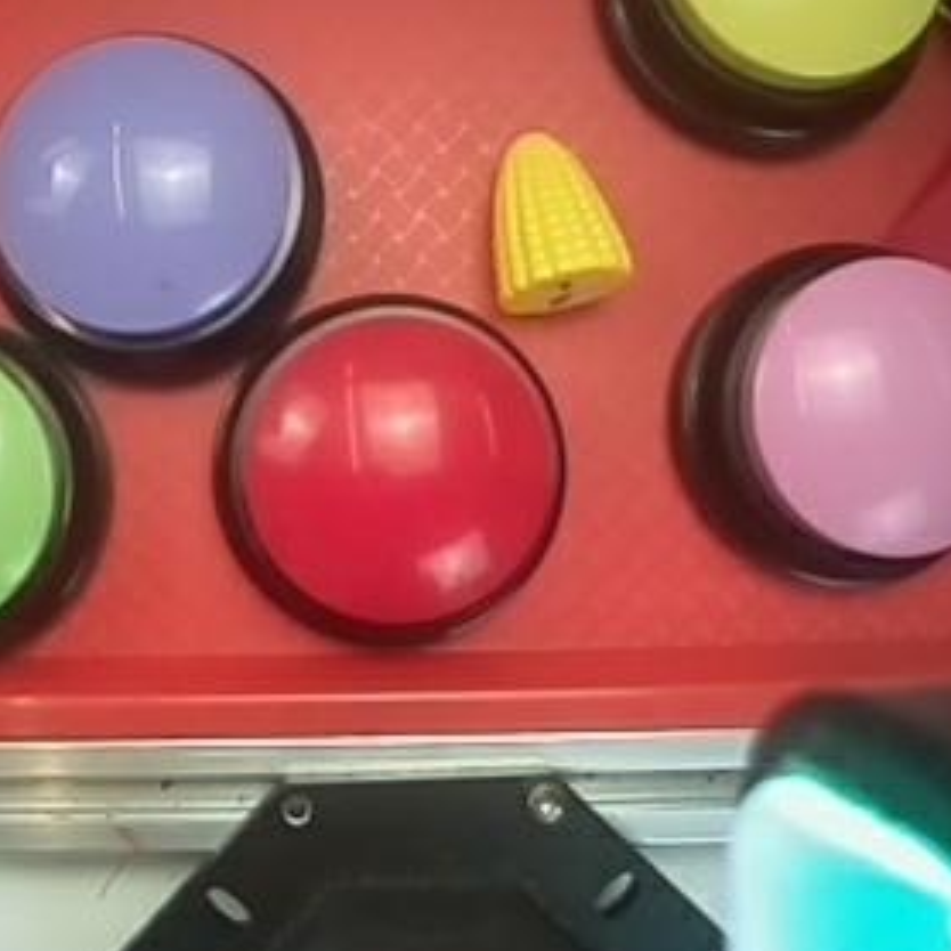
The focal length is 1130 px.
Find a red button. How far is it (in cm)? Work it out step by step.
Position in the image: (388, 460)
Opposite edges: (280, 600), (508, 345)
Apparent size = √((508 − 280)² + (600 − 345)²) = 342 px
True size ≈ 8.1 cm
Distance = focal length × true size ÷ apparent size = 1130 × 8.1 ÷ 342 = 26.8 cm
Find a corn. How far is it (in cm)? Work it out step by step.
Position in the image: (559, 227)
Opposite edges: (494, 225), (617, 225)
Apparent size = 617 − 494 = 123 px
True size ≈ 2.9 cm
Distance = focal length × true size ÷ apparent size = 1130 × 2.9 ÷ 123 = 26.6 cm
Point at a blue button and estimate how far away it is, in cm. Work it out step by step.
Position in the image: (145, 193)
Opposite edges: (145, 35), (145, 350)
Apparent size = 350 − 35 = 315 px
True size ≈ 7.3 cm
Distance = focal length × true size ÷ apparent size = 1130 × 7.3 ÷ 315 = 26.2 cm
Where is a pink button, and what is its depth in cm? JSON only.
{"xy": [884, 405], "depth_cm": 26.3}
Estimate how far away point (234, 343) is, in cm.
28.1
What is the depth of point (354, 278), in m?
0.29
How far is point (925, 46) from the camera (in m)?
0.29
